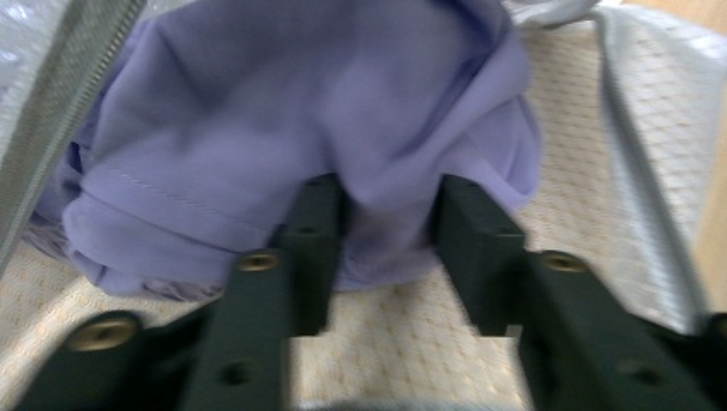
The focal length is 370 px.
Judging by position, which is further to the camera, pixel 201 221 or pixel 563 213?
pixel 563 213

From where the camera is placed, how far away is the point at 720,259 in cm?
13.2

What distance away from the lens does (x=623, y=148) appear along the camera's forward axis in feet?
0.492

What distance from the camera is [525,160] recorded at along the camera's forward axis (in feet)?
0.412

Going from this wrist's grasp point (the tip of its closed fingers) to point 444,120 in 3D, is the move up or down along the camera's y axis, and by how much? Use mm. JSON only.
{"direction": "up", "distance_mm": 29}

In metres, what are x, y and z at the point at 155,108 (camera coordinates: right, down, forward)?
(-0.056, -0.026, 0.101)

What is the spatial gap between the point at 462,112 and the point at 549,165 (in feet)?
0.230

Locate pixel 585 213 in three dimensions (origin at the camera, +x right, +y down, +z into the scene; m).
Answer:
(0.083, 0.003, 0.137)

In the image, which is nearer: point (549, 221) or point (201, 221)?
point (201, 221)

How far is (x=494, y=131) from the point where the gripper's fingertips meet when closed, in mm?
42

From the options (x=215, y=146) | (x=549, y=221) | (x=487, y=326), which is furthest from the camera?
(x=549, y=221)

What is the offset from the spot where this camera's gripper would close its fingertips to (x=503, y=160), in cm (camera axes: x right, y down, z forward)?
(3.4, -2.1, 0.6)

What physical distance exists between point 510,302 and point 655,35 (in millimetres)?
166

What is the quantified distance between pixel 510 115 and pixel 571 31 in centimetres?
10.1

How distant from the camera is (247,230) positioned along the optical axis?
4.14 inches

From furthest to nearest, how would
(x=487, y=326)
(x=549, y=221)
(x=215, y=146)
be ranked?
(x=549, y=221)
(x=215, y=146)
(x=487, y=326)

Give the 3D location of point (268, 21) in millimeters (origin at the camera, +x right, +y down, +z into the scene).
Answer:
(-24, -47, 94)

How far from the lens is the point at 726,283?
0.128 m

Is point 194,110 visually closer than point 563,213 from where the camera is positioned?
Yes

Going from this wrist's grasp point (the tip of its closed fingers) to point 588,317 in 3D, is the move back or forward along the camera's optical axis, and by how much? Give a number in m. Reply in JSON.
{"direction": "back", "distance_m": 0.055}

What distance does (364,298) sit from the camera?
110 millimetres

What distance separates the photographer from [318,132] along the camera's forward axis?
9.8 cm

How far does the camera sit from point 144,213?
0.333ft

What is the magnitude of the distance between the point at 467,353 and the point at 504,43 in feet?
0.298

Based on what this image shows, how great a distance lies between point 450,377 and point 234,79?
10.6 centimetres

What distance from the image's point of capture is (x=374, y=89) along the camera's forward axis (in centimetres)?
10.4

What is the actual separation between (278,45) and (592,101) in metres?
0.141
